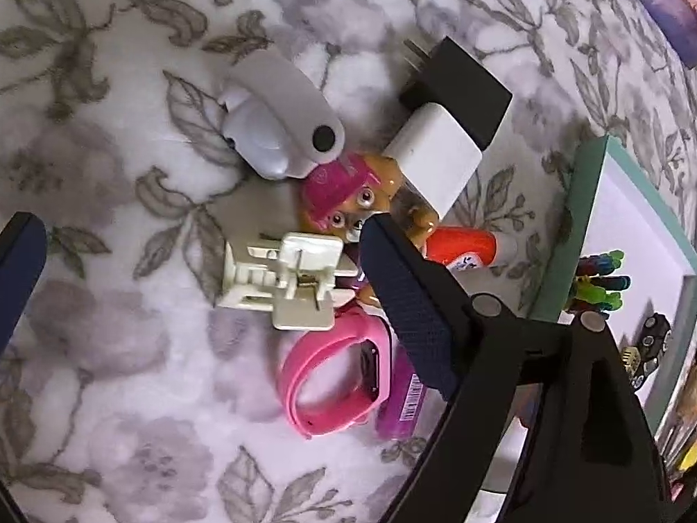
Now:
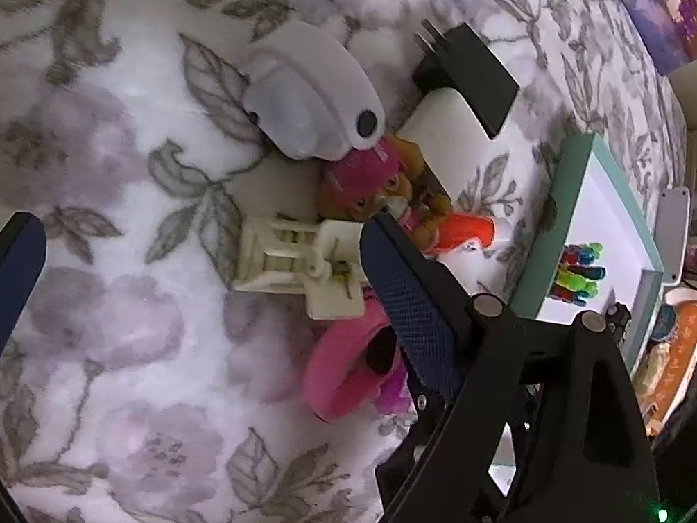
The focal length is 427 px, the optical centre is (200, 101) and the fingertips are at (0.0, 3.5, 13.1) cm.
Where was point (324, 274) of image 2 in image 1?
[289, 286]
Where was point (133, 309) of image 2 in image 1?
[122, 322]
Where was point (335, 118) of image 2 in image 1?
[289, 135]
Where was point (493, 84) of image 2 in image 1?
[480, 95]
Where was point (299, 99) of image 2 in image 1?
[268, 122]
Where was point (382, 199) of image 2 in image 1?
[356, 213]
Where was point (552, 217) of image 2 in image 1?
[567, 229]
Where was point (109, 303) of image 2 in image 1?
[100, 315]
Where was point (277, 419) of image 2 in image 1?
[268, 439]
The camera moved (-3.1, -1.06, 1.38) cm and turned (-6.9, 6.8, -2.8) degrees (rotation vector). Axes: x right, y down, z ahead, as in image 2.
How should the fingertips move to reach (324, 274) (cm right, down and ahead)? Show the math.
Same point in image 1: (289, 286)
Lens distortion: significant, but it mostly cancels in the depth
Corrected for the turn = (289, 286) rotated by (6.9, -6.8, 2.8) degrees = (227, 228)
Parallax in x = 227 - 324 = -97 px
Pixels from centre = 227 - 200 = 27 px
Depth = (focal length * move right - pixels from centre * move ahead) / parallax = (427 * (-3.1) - 27 * 1.38) / (-97) = (-1323.7 - 37.26) / (-97) = -1360.96 / (-97) = 14.0 cm
Right of the camera: about 4.5 cm
Down from the camera: about 6.2 cm
From the fingertips = (right, down, depth) - fingertips = (4.5, 6.2, 14.0) - (0.0, 3.5, 13.1) = (4.5, 2.7, 0.9) cm
Between the fingers? no
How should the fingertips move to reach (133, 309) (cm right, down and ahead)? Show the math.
Same point in image 1: (122, 322)
Lens distortion: significant, but it mostly cancels in the depth
Corrected for the turn = (122, 322) rotated by (6.9, -6.8, 2.8) degrees = (64, 261)
Parallax in x = 64 - 133 = -69 px
Pixels from centre = 64 - 200 = -136 px
Depth = (focal length * move right - pixels from centre * move ahead) / parallax = (427 * (-3.1) - (-136) * 1.38) / (-69) = (-1323.7 - (-187.68)) / (-69) = -1136.02 / (-69) = 16.5 cm
Right of the camera: about -2.8 cm
Down from the camera: about 8.9 cm
From the fingertips = (right, down, depth) - fingertips = (-2.8, 8.9, 16.5) - (0.0, 3.5, 13.1) = (-2.8, 5.4, 3.4) cm
Between the fingers? no
